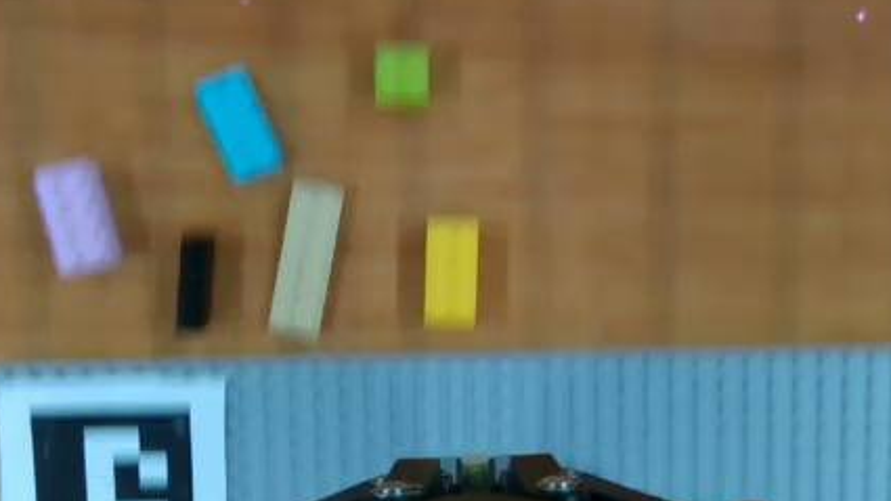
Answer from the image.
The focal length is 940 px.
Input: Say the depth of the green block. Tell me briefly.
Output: Estimated at 28.5 cm.
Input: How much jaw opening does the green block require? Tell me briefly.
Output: About 1.6 cm.
